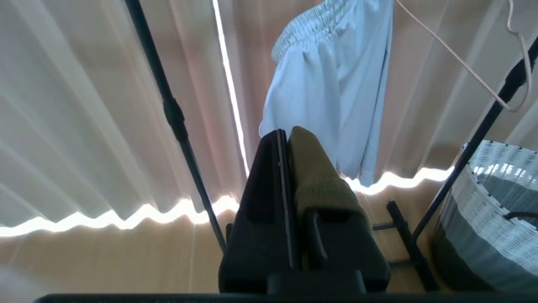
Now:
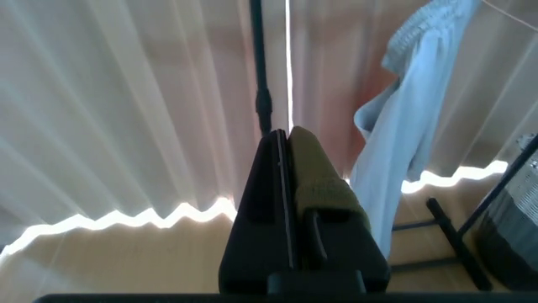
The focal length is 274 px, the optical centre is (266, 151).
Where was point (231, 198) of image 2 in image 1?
[191, 199]
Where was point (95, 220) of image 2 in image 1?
[55, 222]
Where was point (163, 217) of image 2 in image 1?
[124, 219]
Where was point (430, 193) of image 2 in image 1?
[391, 194]
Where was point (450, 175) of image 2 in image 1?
[411, 177]
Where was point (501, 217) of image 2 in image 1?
[449, 221]
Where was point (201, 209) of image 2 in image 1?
[162, 211]
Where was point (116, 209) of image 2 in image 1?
[77, 212]
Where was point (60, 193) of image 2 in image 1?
[16, 196]
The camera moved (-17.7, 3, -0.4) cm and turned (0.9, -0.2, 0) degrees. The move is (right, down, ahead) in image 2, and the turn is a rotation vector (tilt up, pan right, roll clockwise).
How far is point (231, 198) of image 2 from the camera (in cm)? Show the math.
Match in image 1: (191, 199)
Lens distortion: small
Without the rotation = (191, 199) rotated by (-0.9, 0.2, 0) degrees = (192, 203)
Disparity in x = 192 - 231 = -39 px
Pixels from centre = 192 - 266 = -74 px
Depth = (focal length × move right - pixels from centre × move ahead) / disparity = (274 × (-17.7) - (-74) × (-0.4)) / (-39) = (-4849.8 - 29.6) / (-39) = -4879.4 / (-39) = 125.1 cm
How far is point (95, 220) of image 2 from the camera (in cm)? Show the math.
Match in image 1: (55, 222)
Lens distortion: small
Without the rotation = (55, 222) rotated by (-0.9, 0.2, 0) degrees = (56, 226)
Disparity in x = 56 - 95 = -39 px
Pixels from centre = 56 - 266 = -210 px
Depth = (focal length × move right - pixels from centre × move ahead) / disparity = (274 × (-17.7) - (-210) × (-0.4)) / (-39) = (-4849.8 - 84) / (-39) = -4933.8 / (-39) = 126.5 cm
